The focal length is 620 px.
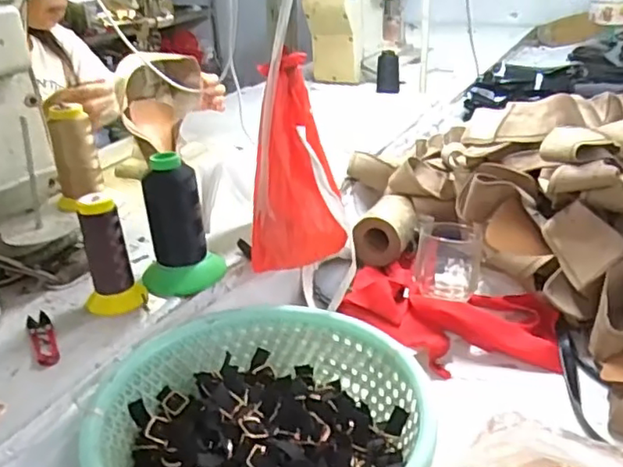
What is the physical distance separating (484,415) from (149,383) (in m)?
0.32

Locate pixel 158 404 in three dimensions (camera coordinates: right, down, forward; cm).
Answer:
(-14.1, 15.7, 57.1)

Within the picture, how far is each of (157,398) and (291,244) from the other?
207 mm

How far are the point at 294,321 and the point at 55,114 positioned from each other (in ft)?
1.13

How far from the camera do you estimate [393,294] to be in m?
0.73

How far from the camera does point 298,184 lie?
0.65m

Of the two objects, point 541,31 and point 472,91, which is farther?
point 541,31

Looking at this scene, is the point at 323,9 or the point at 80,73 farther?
the point at 323,9

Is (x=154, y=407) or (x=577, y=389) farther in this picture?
(x=577, y=389)

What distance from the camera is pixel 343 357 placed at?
60.3cm

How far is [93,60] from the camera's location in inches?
51.71

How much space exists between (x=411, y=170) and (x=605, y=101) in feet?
0.93

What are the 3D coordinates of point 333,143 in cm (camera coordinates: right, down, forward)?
(3.9, -15.9, 109.2)

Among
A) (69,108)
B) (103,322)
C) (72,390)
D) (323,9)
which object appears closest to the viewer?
(72,390)

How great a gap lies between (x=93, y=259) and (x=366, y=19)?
1151 mm

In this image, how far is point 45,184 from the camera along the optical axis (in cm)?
76.2

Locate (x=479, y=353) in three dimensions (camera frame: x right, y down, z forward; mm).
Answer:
(190, 136, 701)

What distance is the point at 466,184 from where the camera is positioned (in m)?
0.82

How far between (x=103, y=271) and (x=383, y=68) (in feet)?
3.37

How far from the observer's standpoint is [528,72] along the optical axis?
5.472ft

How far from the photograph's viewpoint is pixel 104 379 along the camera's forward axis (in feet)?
1.77

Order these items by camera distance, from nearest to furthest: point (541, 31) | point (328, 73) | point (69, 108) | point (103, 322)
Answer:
1. point (103, 322)
2. point (69, 108)
3. point (328, 73)
4. point (541, 31)

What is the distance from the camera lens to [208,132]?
1.20 m
